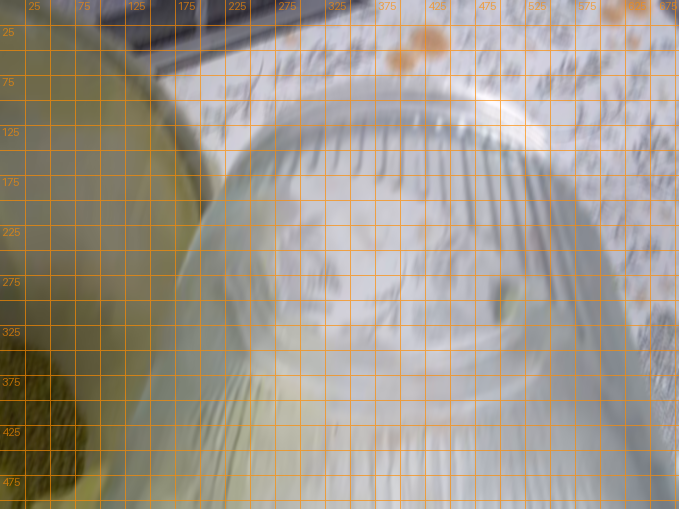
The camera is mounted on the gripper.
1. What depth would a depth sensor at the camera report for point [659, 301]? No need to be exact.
572 mm
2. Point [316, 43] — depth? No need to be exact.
609 mm
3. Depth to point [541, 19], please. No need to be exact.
675 mm
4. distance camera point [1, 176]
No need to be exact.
326 mm
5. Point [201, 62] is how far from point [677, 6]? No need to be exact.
553 mm
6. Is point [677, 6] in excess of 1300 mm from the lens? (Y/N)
N
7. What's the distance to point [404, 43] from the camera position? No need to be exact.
628 mm
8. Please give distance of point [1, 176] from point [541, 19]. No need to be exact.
549 mm
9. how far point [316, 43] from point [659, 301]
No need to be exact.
374 mm
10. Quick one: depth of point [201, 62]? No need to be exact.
585 mm
